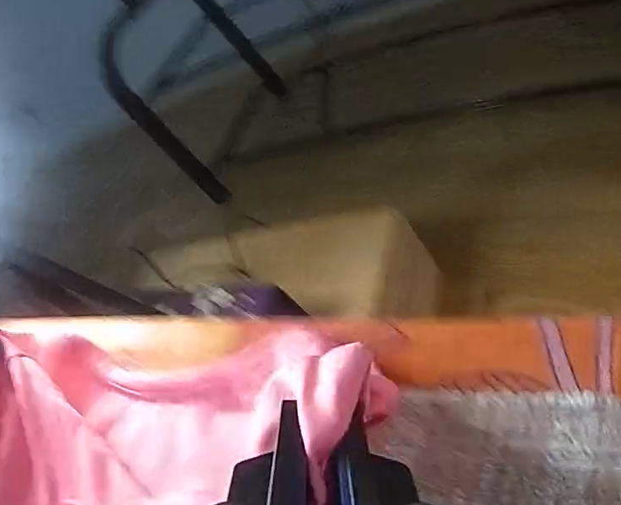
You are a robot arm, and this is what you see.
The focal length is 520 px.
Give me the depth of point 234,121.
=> 112.4 centimetres
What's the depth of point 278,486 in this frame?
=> 8.8 centimetres
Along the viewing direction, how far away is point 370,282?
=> 46.7 centimetres
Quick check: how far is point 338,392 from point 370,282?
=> 35.6 centimetres
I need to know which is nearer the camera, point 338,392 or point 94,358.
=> point 338,392
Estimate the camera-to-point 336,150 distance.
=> 83.8 centimetres
